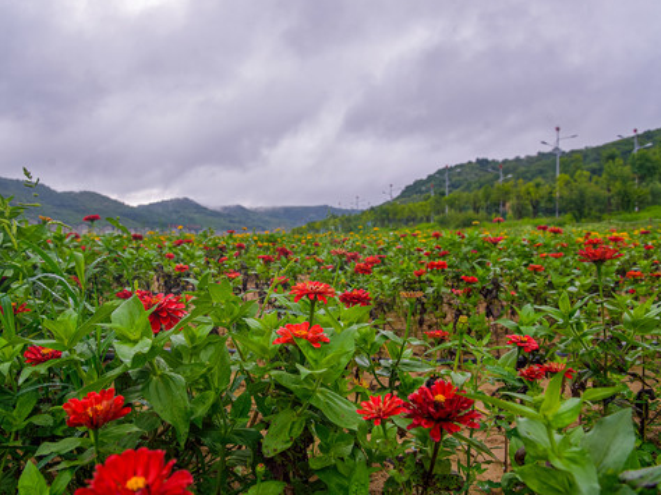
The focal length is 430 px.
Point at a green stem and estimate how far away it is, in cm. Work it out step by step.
Position in the image: (603, 322)
Edges: (598, 262), (607, 381)
Apparent span = √((607 − 598)² + (381 − 262)²) = 119 px
True span ≈ 23.3 cm
Depth = focal length × true span ÷ apparent span = 430 × 23.3 ÷ 119 = 84.2 cm
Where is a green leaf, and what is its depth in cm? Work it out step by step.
Position in the image: (170, 402)
Edges: (159, 375), (184, 444)
Apparent span = √((184 − 159)² + (444 − 375)²) = 73 px
True span ≈ 7.1 cm
Depth = focal length × true span ÷ apparent span = 430 × 7.1 ÷ 73 = 41.8 cm
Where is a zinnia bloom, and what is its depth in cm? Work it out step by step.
Position in the image: (441, 409)
Edges: (405, 405), (480, 416)
Apparent span = √((480 − 405)² + (416 − 405)²) = 76 px
True span ≈ 7.8 cm
Depth = focal length × true span ÷ apparent span = 430 × 7.8 ÷ 76 = 44.1 cm
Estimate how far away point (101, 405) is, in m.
0.39
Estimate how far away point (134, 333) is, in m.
0.42
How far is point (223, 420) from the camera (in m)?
0.48
